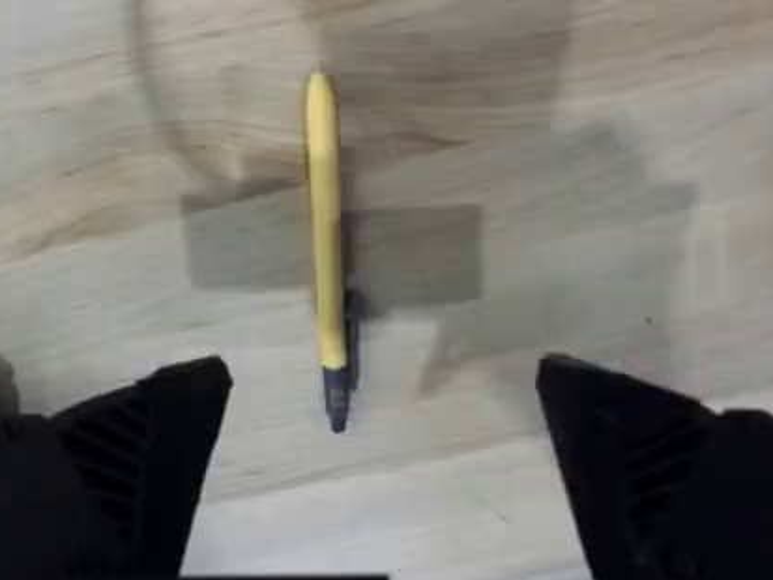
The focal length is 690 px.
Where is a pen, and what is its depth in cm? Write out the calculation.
Pixel: (324, 246)
Edge pixels: (315, 74), (344, 428)
Span in the image = sqrt((344 - 315)**2 + (428 - 74)**2) = 355 px
Real span ~ 14.3 cm
Depth = focal length * real span / span in the image = 690 * 14.3 / 355 = 27.8 cm
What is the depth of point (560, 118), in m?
0.240
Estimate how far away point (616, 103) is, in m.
0.238
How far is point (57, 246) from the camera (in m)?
0.259
